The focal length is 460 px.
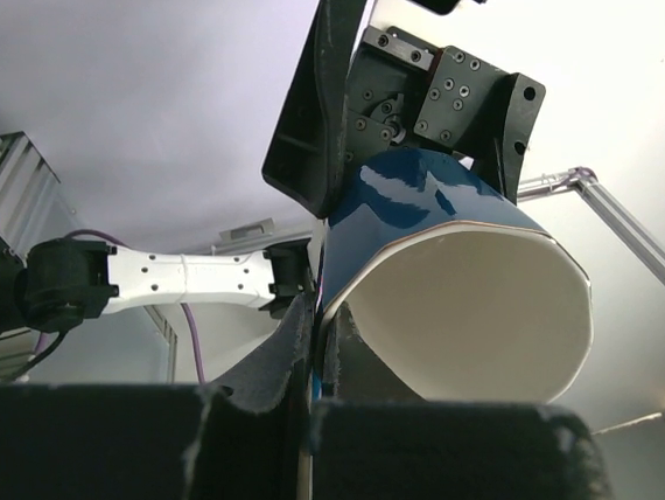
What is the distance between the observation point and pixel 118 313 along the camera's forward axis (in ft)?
2.697

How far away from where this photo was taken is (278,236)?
34.30 inches

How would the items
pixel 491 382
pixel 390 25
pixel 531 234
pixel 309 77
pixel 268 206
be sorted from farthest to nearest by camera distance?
pixel 268 206
pixel 390 25
pixel 309 77
pixel 491 382
pixel 531 234

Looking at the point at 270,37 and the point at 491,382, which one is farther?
the point at 270,37

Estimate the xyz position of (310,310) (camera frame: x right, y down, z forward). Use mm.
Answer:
(-6, 17, 130)

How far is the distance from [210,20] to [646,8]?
28.40 inches

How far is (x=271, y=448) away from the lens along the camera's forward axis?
4.9 cm

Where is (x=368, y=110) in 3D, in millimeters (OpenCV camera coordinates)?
(20, -79, 258)

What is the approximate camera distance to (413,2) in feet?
0.816

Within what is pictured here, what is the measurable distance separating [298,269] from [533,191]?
1.767ft

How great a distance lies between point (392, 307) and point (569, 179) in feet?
2.764

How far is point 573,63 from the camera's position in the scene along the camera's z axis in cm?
80.0

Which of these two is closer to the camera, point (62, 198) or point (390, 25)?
point (390, 25)

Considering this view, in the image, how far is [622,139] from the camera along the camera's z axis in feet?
3.110

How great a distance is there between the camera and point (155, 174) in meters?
0.752

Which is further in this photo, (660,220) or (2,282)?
(660,220)

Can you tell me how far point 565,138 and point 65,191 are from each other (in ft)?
3.044

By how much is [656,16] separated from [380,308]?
2.989ft

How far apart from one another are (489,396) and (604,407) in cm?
231.2

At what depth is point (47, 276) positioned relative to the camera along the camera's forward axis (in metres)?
0.448

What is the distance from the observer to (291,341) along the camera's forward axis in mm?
103

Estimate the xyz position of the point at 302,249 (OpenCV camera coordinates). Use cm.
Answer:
(-4.0, -0.1, 61.8)

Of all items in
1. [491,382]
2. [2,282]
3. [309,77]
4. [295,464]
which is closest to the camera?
[295,464]
